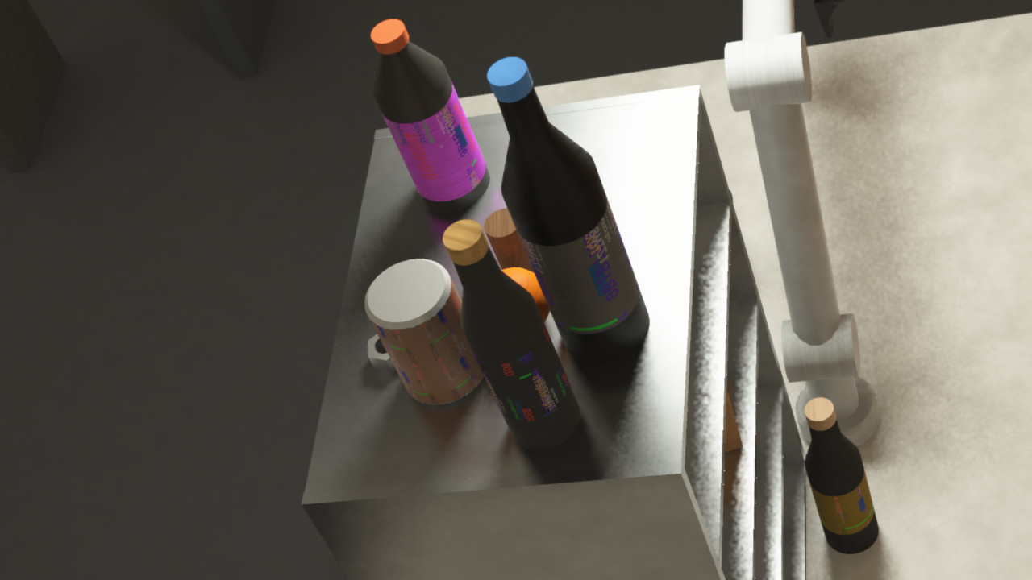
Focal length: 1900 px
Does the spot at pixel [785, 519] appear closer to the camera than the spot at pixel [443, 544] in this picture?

no

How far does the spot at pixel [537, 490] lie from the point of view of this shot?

1.52 metres

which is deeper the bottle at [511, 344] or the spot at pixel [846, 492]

the spot at pixel [846, 492]

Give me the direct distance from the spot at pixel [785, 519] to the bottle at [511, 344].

0.79 metres

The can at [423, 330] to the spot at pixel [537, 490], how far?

0.16 metres

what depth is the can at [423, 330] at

1.52 metres

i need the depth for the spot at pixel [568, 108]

1.79 metres

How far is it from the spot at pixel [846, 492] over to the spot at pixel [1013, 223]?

0.51 metres

